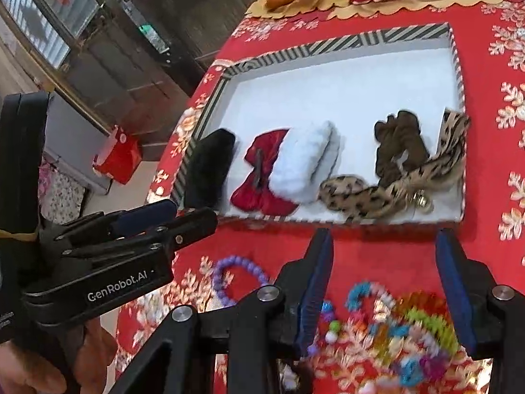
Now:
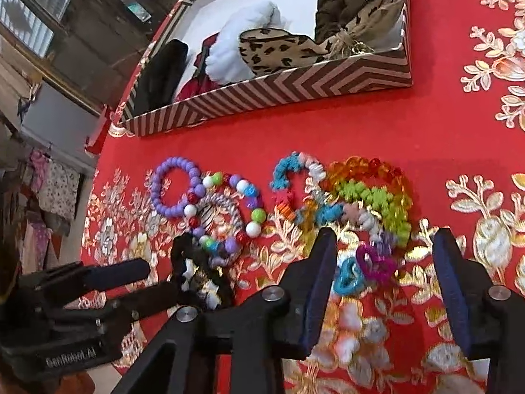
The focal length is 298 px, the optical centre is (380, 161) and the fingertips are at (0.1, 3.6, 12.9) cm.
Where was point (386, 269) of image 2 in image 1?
[436, 367]
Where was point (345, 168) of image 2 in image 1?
[410, 299]
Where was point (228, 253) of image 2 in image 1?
[309, 353]
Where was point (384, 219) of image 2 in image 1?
[440, 340]
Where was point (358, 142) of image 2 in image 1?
[419, 277]
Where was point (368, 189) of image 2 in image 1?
[428, 317]
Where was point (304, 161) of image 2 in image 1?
[376, 290]
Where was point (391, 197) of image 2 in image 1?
[446, 324]
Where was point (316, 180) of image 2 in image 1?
[387, 306]
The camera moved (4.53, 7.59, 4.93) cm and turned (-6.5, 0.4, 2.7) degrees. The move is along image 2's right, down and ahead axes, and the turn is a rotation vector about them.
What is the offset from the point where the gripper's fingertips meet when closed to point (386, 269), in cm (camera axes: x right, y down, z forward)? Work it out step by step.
Match in image 1: (436, 367)
Lens distortion: too large to triangulate
Depth by eye ~ 13.9 cm
Right of the camera ~ 0.3 cm
Down from the camera ~ 5.3 cm
Offset = (right, down, depth) - fingertips = (0.3, 5.3, 13.9) - (0.1, 3.6, 12.9) = (0.2, 1.7, 1.0) cm
Between the fingers? no
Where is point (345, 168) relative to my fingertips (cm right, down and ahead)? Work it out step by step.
Match in image 1: (410, 299)
Lens distortion: too large to triangulate
Depth by eye ~ 16.8 cm
Right of the camera = (x - centre x) * depth / focal length = (345 - 380) * 16.8 / 298 = -2.0 cm
Down from the camera = (y - centre y) * depth / focal length = (168 - 161) * 16.8 / 298 = 0.4 cm
Offset = (right, down, depth) - fingertips = (-2.0, 0.4, 16.8) - (0.1, 3.6, 12.9) = (-2.1, -3.2, 3.9) cm
Between the fingers? no
